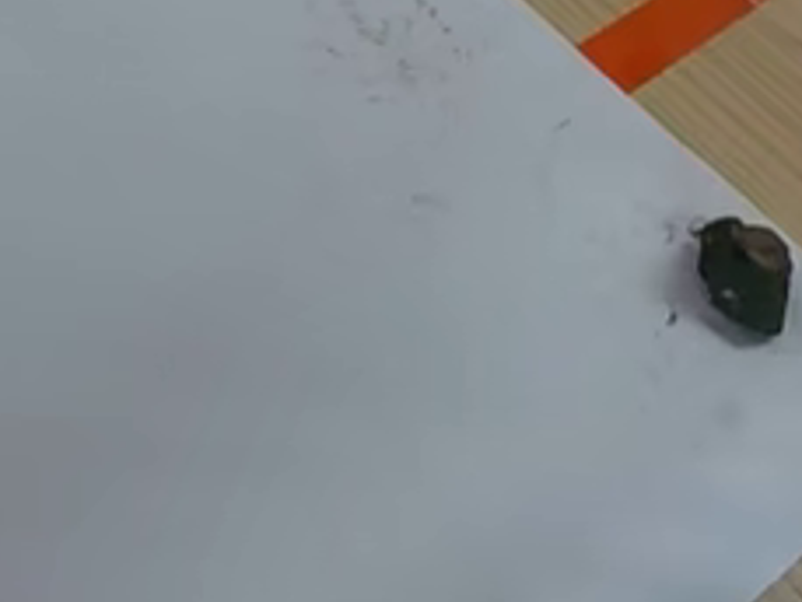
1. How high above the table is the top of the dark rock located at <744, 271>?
20 mm
